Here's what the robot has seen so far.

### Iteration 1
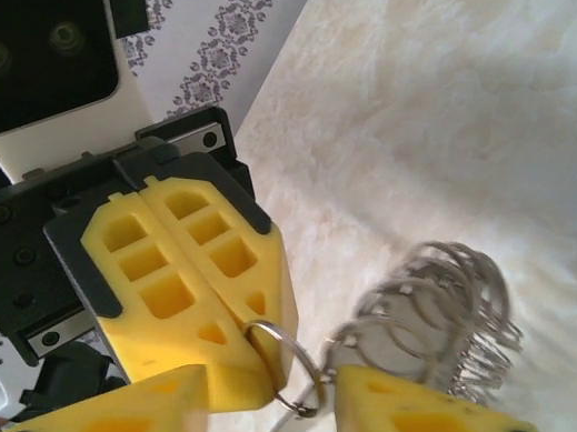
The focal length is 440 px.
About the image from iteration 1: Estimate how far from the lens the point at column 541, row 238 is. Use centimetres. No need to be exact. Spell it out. twenty centimetres

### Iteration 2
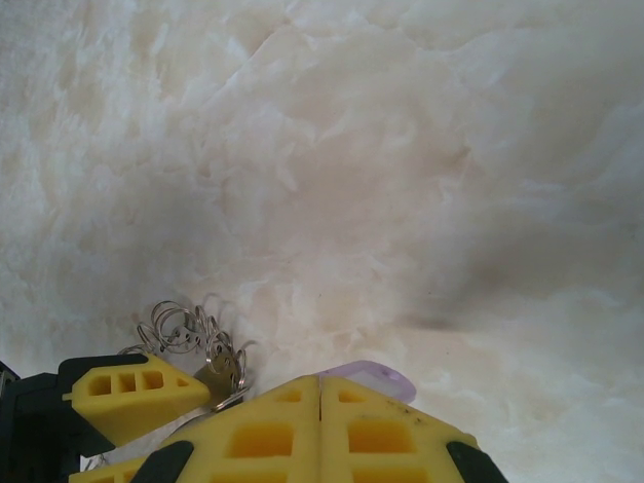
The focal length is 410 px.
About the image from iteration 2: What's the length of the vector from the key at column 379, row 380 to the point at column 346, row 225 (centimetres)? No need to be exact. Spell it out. seven centimetres
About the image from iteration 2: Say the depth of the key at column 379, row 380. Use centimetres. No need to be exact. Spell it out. seventeen centimetres
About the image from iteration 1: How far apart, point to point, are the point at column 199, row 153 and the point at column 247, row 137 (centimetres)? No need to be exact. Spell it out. fifty-one centimetres
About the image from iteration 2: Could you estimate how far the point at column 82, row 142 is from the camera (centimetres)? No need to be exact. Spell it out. thirty-five centimetres
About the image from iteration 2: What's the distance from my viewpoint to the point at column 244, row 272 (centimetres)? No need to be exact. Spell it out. twenty-two centimetres
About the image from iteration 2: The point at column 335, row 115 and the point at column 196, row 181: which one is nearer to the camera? the point at column 335, row 115
